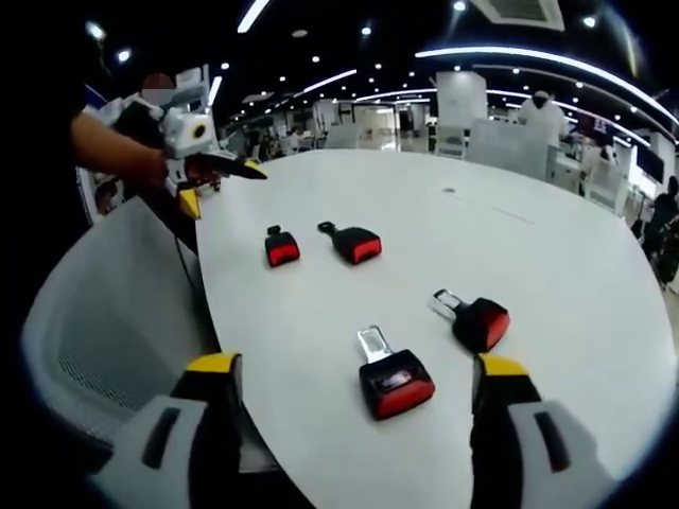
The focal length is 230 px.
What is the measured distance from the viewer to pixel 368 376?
15.2cm

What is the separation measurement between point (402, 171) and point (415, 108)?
18.886 ft

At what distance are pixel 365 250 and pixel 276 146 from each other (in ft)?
17.905

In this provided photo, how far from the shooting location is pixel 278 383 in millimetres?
173

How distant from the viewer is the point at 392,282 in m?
0.276

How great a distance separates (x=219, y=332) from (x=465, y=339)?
0.267m

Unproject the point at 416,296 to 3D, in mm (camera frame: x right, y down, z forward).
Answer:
(82, 42, 250)

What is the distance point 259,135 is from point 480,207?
5894 mm

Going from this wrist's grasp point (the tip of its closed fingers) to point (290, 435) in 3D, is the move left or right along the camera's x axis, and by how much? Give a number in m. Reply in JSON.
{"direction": "left", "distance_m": 0.048}

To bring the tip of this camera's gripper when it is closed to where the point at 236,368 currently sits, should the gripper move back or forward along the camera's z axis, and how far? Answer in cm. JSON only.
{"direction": "back", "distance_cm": 3.7}

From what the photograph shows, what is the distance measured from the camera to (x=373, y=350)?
0.196 m

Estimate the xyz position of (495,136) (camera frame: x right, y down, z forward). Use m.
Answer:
(0.770, -0.638, 0.832)

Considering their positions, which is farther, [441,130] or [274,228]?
[441,130]

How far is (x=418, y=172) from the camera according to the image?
0.759 metres

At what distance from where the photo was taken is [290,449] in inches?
4.78

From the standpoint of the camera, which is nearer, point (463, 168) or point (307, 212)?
point (307, 212)

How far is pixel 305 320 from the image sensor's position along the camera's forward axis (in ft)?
0.777

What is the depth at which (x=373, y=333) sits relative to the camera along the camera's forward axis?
0.694 ft

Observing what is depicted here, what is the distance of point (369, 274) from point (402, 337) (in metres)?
0.109

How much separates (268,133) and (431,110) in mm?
4306

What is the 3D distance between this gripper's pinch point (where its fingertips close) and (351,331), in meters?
0.094

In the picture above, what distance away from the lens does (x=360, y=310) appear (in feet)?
0.795

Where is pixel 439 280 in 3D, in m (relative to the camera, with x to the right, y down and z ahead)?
(0.119, 0.026, 0.268)

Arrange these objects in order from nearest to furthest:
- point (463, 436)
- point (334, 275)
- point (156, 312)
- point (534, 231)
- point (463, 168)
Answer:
point (463, 436)
point (156, 312)
point (334, 275)
point (534, 231)
point (463, 168)

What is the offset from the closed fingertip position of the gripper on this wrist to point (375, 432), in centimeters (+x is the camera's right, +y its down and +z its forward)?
(1.8, 6.8, 0.6)

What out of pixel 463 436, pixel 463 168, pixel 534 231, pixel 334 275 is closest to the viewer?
pixel 463 436

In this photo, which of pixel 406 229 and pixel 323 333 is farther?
pixel 406 229
